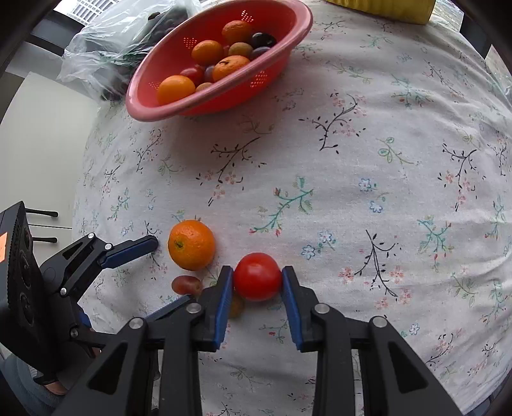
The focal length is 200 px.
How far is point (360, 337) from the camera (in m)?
0.07
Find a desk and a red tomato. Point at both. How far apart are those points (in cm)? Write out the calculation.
Desk: at (367, 166), depth: about 11.6 cm
Red tomato: at (257, 276), depth: about 10.9 cm
Gap across the image: about 10.3 cm
Depth gap = 11.6 - 10.9 = 0.7 cm
Total distance = sqrt(gap across the image^2 + depth gap^2) = sqrt(10.3^2 + 0.7^2) = 10.3 cm
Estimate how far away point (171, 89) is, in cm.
13.6
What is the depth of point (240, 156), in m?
0.15
